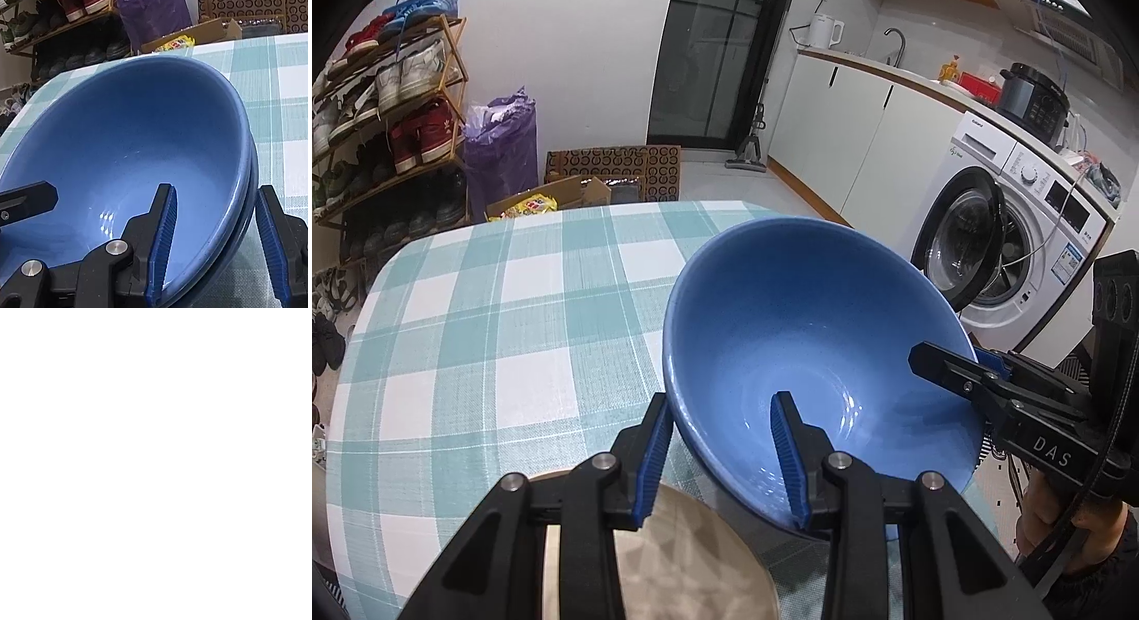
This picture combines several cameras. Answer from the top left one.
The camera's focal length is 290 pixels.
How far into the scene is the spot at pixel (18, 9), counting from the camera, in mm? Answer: approx. 1293mm
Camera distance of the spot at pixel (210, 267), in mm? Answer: approx. 101mm
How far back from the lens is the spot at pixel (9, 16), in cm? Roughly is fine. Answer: approx. 129cm
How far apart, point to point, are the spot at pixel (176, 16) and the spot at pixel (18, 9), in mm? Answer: approx. 919mm
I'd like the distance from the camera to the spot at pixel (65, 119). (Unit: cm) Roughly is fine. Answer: approx. 21cm
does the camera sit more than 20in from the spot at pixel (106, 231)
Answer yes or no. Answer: no
